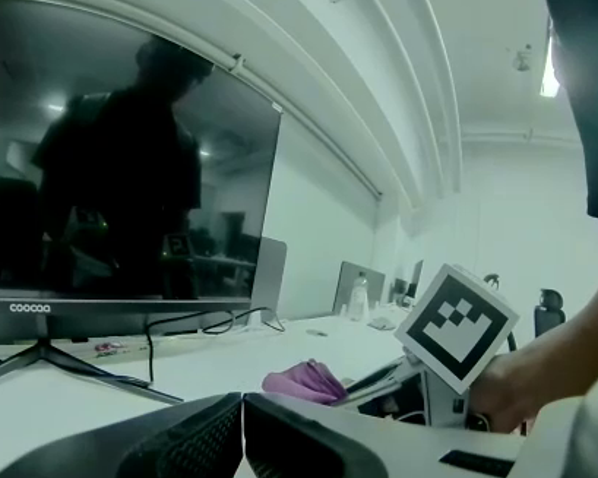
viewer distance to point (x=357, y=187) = 1.797 metres
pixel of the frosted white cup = not in this picture
